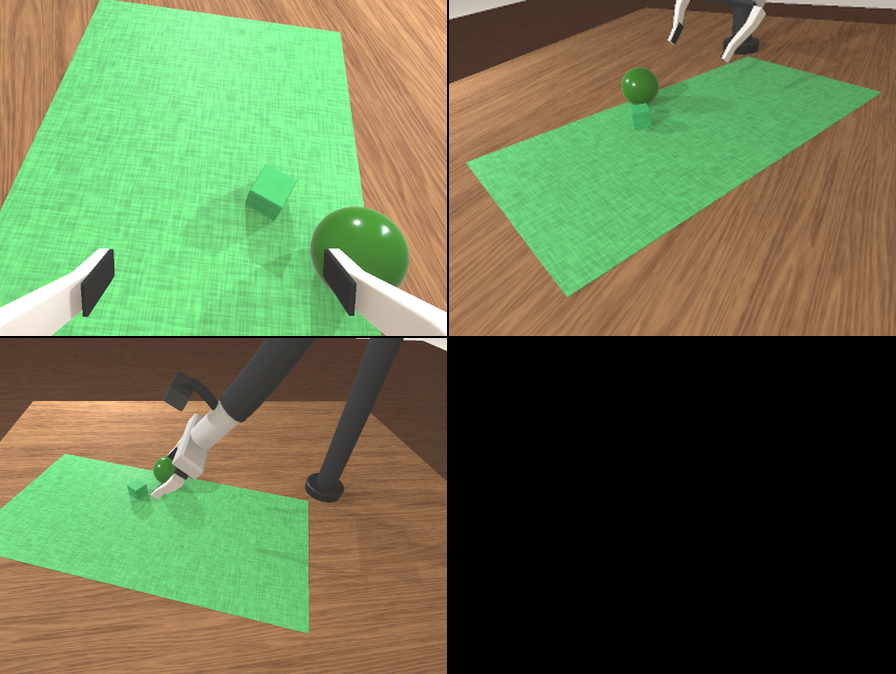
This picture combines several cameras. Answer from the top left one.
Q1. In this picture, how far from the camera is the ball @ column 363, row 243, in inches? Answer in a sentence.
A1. Along the camera's viewing axis, the ball @ column 363, row 243 is 8.2 inches out.

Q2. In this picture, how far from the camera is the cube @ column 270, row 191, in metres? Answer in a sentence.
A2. Relative to the camera, the cube @ column 270, row 191 sits at a depth of 0.260 metres.

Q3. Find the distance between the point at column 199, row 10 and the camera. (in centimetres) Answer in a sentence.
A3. The point at column 199, row 10 is at a depth of 41.4 centimetres.

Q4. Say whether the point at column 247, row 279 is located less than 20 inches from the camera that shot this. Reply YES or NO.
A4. YES

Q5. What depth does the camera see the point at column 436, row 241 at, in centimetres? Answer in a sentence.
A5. Relative to the camera, the point at column 436, row 241 sits at a depth of 28.5 centimetres.

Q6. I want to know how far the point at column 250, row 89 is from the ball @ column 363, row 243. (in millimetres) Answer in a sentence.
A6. The actual distance between the point at column 250, row 89 and the ball @ column 363, row 243 is close to 206 millimetres.

